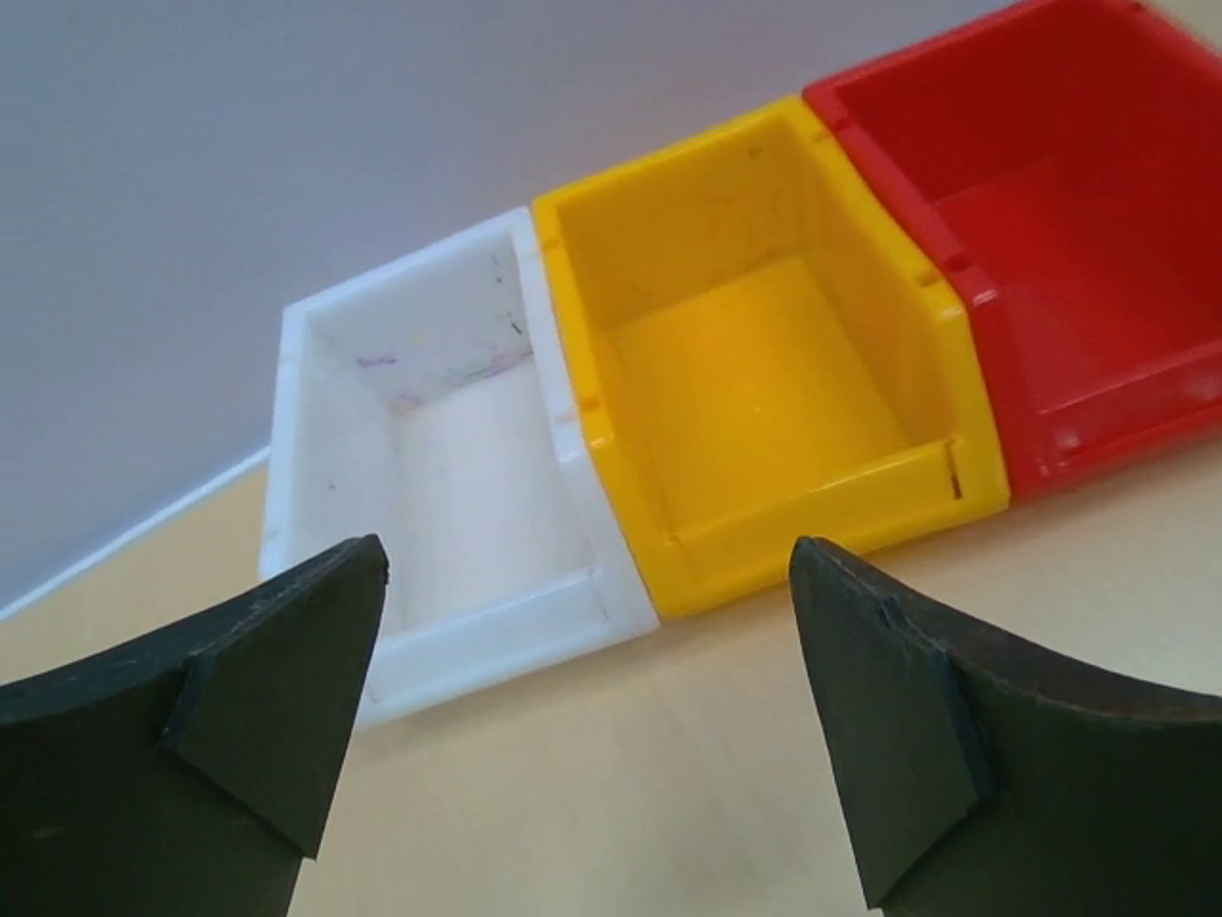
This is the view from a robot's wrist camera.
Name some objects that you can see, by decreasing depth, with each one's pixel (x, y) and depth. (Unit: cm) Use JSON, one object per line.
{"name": "white plastic bin", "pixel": [424, 402], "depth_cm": 38.1}
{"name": "yellow plastic bin", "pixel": [758, 358], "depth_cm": 33.2}
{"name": "red plastic bin", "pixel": [1060, 161], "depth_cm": 32.2}

